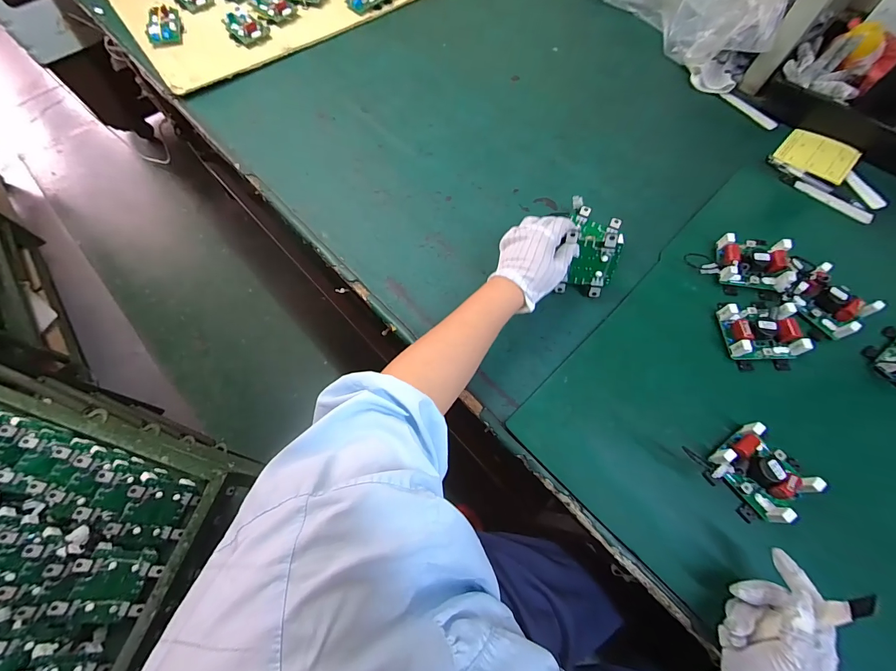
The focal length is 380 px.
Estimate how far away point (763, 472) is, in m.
0.425
